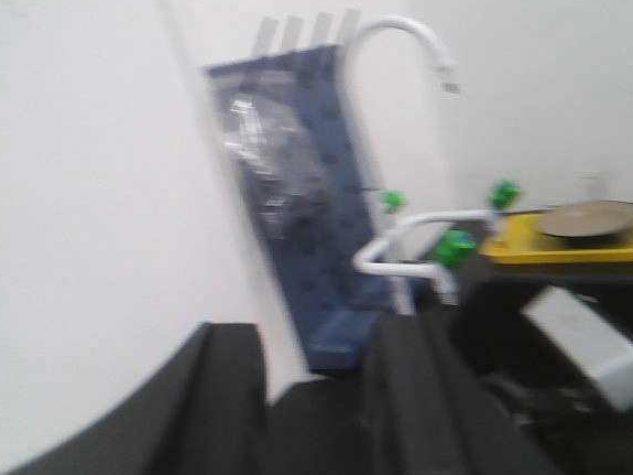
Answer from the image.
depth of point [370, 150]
I'd say 51.3in.

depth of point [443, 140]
I'd say 63.2in.

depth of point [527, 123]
I'd say 57.9in.

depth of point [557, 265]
I'd say 45.4in.

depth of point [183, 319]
I'd say 31.5in.

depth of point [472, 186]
I'd say 63.7in.

